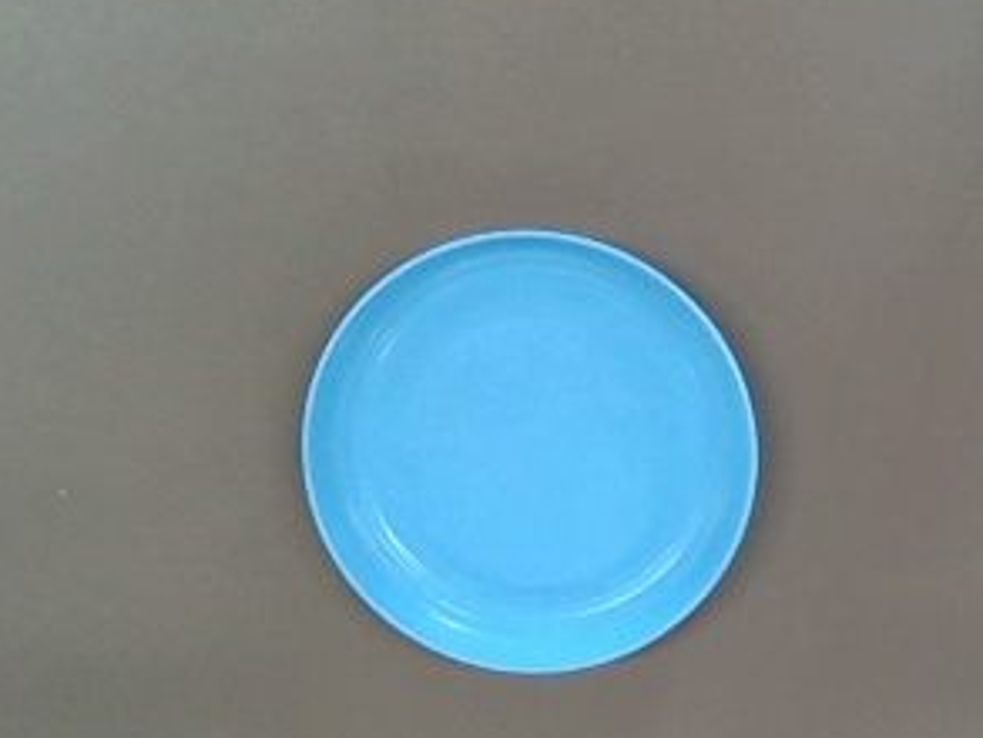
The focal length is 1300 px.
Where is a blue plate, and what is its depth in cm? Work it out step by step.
Pixel: (528, 427)
Endpoints: (303, 452), (756, 452)
Size in pixels = 756 - 303 = 453 px
Actual size ~ 20.1 cm
Depth = focal length * actual size / size in pixels = 1300 * 20.1 / 453 = 57.7 cm
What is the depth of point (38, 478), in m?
0.599
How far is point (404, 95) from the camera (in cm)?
56.0
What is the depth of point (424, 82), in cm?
55.9
